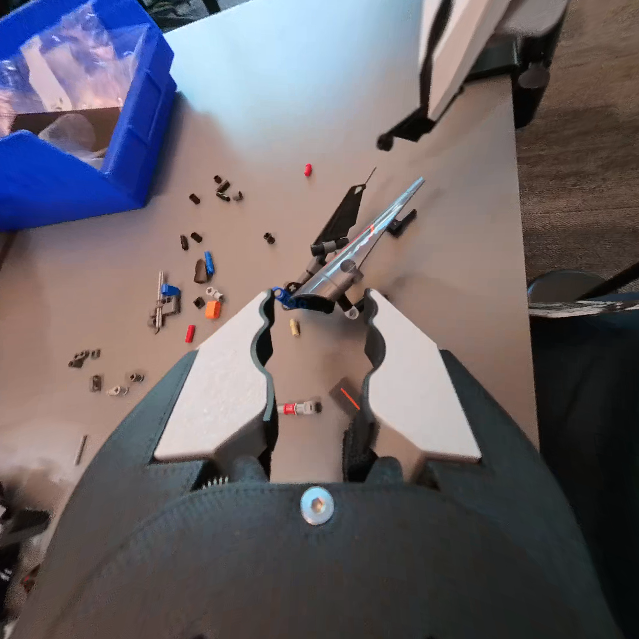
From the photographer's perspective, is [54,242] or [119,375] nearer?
[119,375]

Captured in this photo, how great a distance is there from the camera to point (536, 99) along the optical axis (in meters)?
0.246

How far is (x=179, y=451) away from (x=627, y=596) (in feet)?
0.626

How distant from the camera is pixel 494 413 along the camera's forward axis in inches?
2.76

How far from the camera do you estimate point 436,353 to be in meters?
0.090

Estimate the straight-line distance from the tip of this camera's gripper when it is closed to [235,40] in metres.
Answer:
0.403

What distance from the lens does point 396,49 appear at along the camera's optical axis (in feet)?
0.836

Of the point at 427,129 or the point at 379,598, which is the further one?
the point at 427,129

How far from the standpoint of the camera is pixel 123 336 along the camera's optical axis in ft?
0.836

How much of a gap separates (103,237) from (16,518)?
265 mm

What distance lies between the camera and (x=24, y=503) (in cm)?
23.3

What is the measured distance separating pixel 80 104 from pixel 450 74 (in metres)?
0.430

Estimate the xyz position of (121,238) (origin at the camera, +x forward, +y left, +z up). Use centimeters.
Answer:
(29.7, 21.9, 8.9)

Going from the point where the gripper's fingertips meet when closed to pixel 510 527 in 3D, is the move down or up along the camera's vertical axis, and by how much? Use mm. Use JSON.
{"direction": "down", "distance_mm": 54}

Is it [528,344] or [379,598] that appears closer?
[379,598]

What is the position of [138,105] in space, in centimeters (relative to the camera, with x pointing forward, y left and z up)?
(27.5, 18.5, 22.0)

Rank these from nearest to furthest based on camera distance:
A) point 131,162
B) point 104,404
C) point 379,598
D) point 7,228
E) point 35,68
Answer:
point 379,598 < point 104,404 < point 131,162 < point 35,68 < point 7,228

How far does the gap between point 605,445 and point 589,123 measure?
1.317 m

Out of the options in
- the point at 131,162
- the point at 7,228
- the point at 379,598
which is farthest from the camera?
the point at 7,228

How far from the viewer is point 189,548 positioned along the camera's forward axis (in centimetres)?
4.4

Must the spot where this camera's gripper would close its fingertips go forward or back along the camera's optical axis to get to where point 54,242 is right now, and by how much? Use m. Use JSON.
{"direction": "forward", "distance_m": 0.182}

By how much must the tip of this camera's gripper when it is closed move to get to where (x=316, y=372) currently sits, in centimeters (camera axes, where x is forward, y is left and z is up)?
(3.8, 0.2, -5.3)

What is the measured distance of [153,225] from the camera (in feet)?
0.943

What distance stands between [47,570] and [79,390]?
27.5 centimetres

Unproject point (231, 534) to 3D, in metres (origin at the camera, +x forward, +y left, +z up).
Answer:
(0.045, 0.015, -0.036)

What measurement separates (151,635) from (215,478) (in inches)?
1.13

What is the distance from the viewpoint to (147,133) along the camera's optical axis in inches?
11.25
